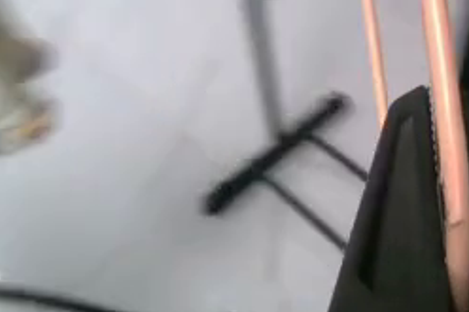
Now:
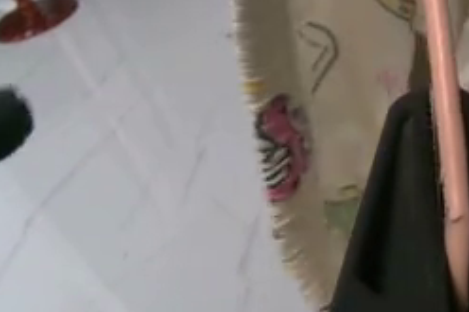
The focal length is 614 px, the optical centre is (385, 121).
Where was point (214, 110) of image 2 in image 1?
out of view
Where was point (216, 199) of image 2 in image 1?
out of view
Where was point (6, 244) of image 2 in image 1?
out of view
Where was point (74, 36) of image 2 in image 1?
out of view
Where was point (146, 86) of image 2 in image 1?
out of view
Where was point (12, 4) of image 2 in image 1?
out of view
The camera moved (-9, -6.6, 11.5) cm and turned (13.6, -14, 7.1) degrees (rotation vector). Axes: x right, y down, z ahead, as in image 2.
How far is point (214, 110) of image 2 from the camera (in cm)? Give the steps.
Match in image 1: out of view, so can't triangulate
Depth by eye ≈ 200.1 cm
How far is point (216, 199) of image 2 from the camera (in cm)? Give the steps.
Match in image 1: out of view, so can't triangulate
Depth by eye ≈ 168.6 cm
